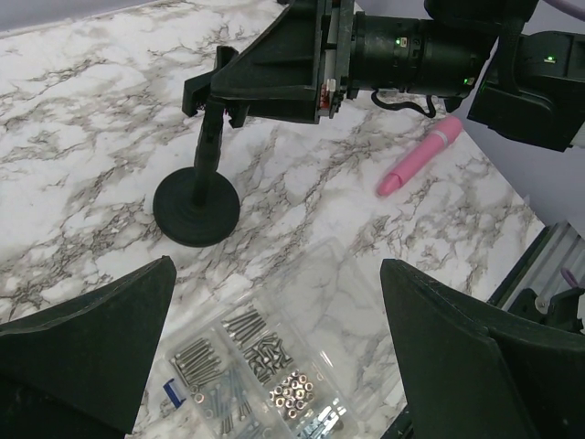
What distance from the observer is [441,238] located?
59.5cm

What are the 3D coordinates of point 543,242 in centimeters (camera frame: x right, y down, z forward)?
(47.6, 3.6, 67.8)

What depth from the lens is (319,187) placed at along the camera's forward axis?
54.8 cm

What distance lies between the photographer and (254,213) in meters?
0.496

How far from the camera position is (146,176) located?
463 millimetres

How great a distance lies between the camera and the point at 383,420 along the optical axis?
45.1 cm

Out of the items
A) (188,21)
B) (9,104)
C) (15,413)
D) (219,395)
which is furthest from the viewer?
(188,21)

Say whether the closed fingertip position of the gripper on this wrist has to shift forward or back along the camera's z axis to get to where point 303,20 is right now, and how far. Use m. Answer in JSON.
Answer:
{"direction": "forward", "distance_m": 0.111}

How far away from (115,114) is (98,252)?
0.194 m

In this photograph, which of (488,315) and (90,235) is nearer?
(488,315)

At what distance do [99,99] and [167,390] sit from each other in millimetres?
383

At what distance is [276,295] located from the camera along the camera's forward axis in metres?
0.463

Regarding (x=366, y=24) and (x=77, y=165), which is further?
(x=77, y=165)

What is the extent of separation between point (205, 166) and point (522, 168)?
0.652 meters

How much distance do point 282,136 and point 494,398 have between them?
20.54 inches

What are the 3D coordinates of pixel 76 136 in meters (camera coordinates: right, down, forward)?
(-0.278, -0.111, 0.451)

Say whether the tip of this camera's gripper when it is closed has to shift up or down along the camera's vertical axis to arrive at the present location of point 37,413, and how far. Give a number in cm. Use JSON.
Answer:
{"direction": "down", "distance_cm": 1.8}

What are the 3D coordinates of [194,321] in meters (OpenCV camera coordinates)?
(-0.118, 0.115, 0.419)

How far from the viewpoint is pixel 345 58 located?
25.9 centimetres

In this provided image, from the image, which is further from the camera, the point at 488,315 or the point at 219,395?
the point at 219,395

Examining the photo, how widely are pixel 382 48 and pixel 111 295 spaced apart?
25.3 centimetres

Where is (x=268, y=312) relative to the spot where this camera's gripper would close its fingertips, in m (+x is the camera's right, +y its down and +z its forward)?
(-0.027, 0.092, 0.301)

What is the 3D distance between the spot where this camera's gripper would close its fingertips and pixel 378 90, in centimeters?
20.7

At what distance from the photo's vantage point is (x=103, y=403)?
0.093 meters

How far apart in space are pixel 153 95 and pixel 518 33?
0.449 m

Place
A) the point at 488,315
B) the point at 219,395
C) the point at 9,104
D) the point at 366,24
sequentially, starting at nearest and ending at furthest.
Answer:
the point at 488,315 → the point at 366,24 → the point at 219,395 → the point at 9,104

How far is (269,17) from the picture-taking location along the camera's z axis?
0.646 metres
